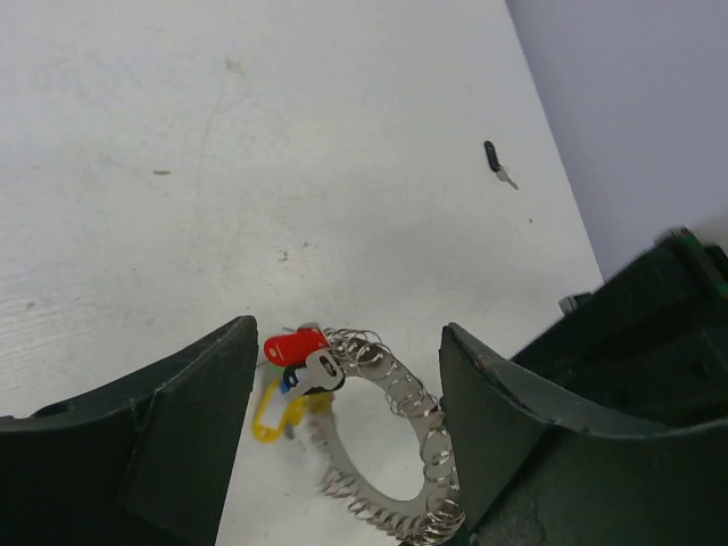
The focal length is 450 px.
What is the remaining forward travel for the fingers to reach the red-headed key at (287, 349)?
Roughly 2.9 in.
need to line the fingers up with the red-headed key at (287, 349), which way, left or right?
Left, no doubt.
